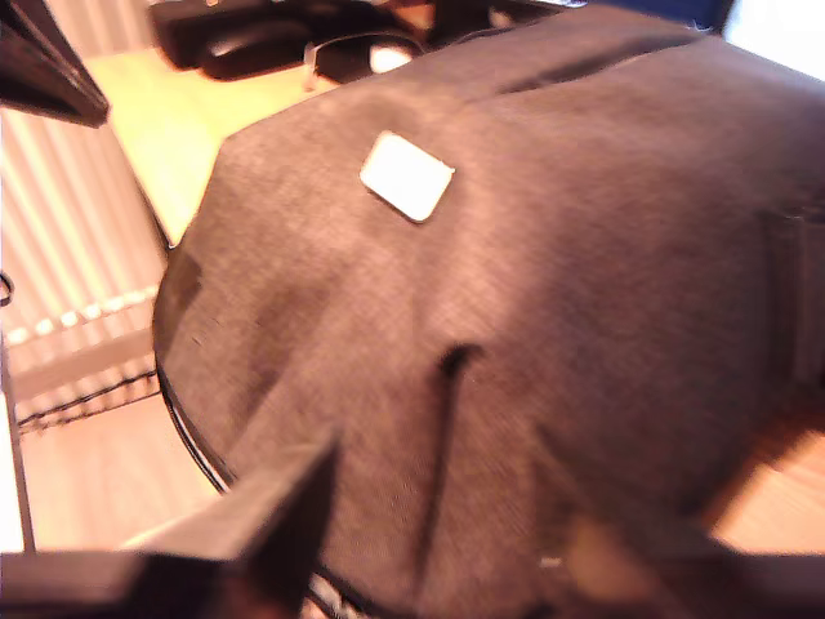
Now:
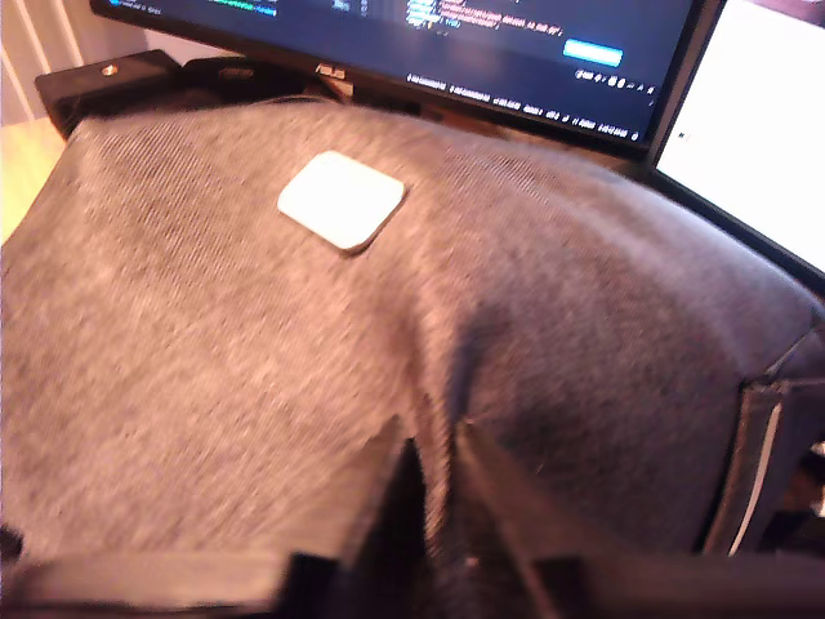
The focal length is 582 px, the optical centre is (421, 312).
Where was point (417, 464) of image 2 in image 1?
on the gripper
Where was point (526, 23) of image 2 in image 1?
out of view
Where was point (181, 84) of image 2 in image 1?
[273, 16]
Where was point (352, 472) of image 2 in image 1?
on the gripper
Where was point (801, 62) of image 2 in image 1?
out of view
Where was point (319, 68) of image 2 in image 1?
out of view
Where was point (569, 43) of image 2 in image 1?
out of view
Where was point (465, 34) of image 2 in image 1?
out of view
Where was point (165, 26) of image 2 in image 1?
out of view
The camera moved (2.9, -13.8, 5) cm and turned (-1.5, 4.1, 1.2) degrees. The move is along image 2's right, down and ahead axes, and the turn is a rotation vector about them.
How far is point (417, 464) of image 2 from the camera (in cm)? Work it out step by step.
Match in image 1: it moves with the camera, so can't triangulate
Depth ~ 11.3 cm
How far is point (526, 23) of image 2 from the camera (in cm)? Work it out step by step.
Match in image 1: out of view, so can't triangulate
Depth ~ 48.3 cm
